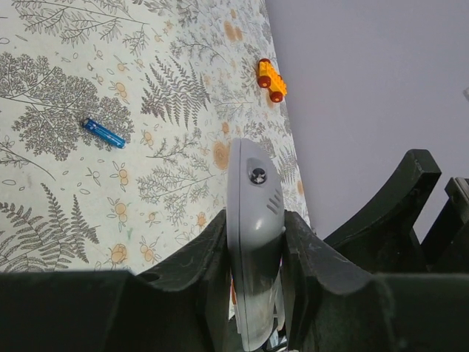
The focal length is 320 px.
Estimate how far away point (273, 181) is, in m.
0.112
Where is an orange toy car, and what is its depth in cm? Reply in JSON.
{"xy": [270, 80], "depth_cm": 69.4}
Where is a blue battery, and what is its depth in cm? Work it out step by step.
Location: (111, 137)
Edges: (83, 121), (124, 146)
Span in the image = sqrt((124 - 83)**2 + (146 - 121)**2) = 48 px
True span ~ 4.4 cm
Distance from the camera = focal length * true span / span in the image = 320 * 4.4 / 48 = 29.3 cm
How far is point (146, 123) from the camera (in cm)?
37.0
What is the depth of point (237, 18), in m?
0.651
